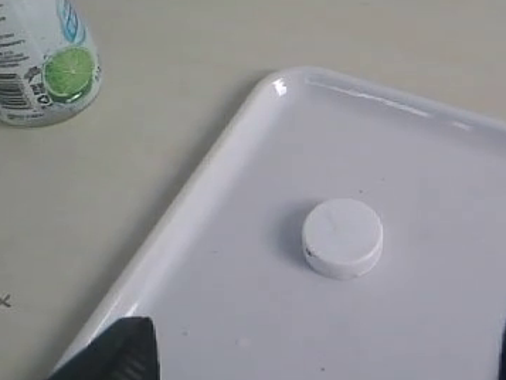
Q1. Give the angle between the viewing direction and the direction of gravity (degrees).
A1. Around 37°

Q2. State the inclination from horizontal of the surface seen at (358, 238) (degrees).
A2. Around 1°

